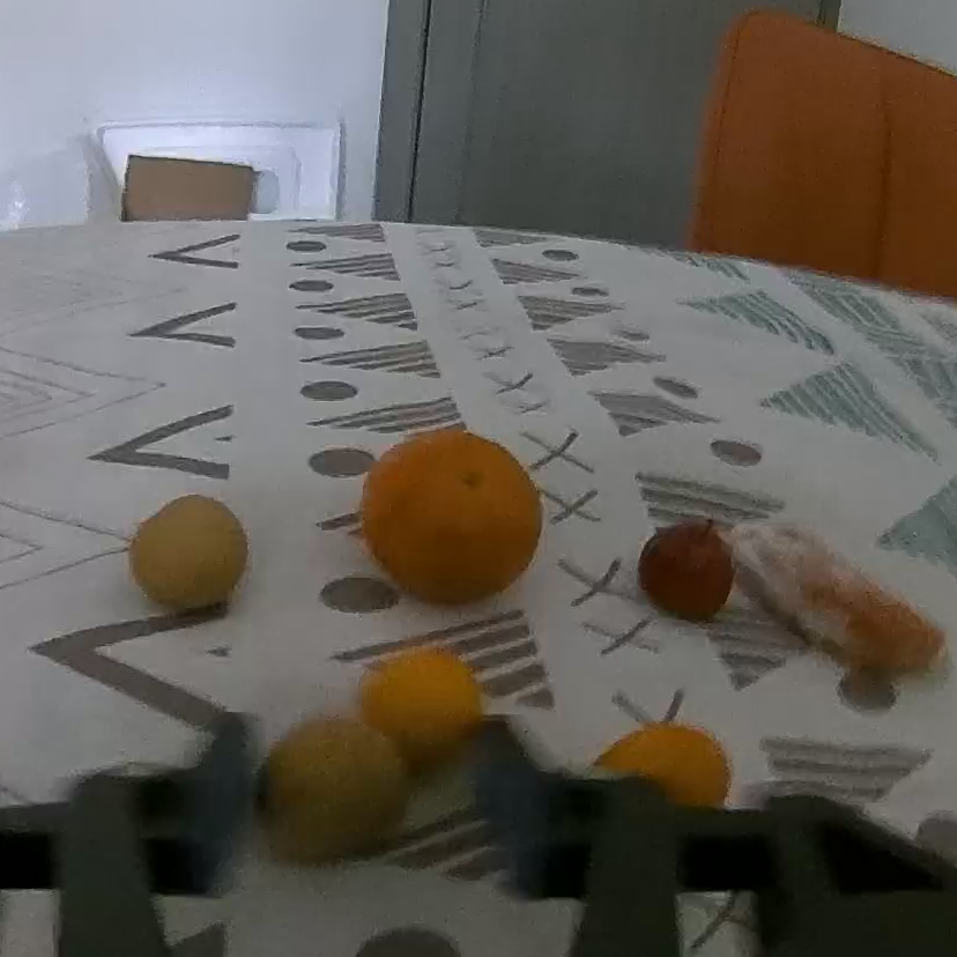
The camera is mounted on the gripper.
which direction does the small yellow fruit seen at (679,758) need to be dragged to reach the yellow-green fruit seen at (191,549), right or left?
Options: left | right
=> left
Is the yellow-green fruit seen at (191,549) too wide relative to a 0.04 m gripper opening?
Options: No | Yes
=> No
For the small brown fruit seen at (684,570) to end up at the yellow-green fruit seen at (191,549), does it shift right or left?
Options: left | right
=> left
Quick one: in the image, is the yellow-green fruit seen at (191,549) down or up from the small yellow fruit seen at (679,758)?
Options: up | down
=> up
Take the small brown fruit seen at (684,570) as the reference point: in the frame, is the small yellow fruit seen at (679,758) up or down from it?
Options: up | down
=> down
